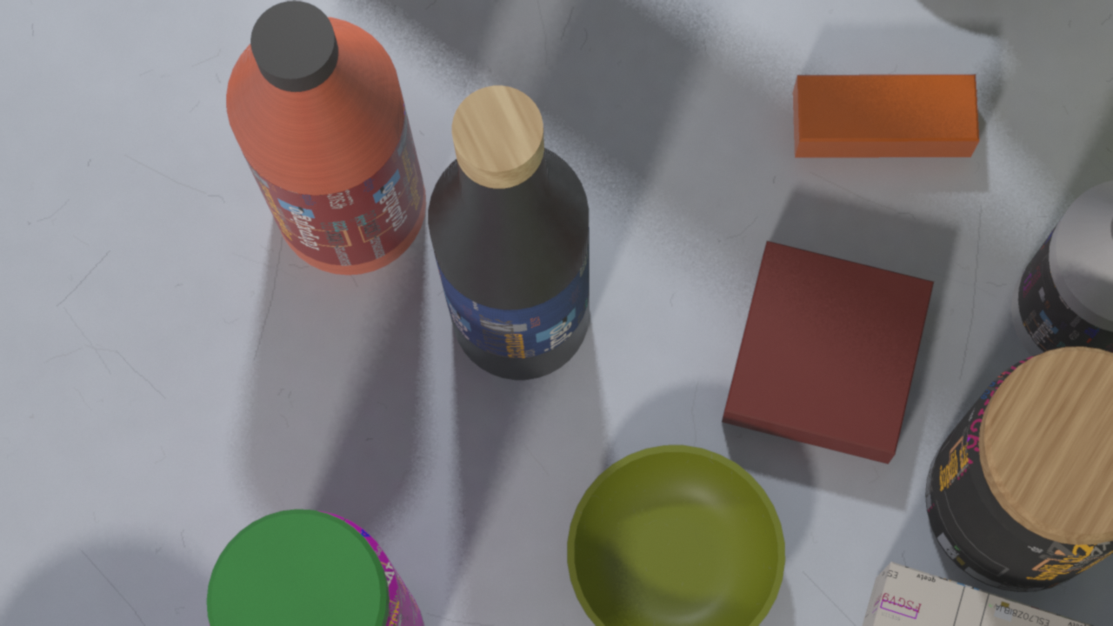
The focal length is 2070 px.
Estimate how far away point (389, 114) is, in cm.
78.3
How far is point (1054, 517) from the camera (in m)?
0.745
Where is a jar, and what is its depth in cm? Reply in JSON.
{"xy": [1029, 474], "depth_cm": 74.9}
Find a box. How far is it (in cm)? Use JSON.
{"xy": [828, 352], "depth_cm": 86.9}
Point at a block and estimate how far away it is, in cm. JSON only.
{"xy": [885, 116], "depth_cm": 89.6}
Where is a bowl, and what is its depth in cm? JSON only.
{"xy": [676, 542], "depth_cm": 86.8}
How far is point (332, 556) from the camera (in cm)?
72.1
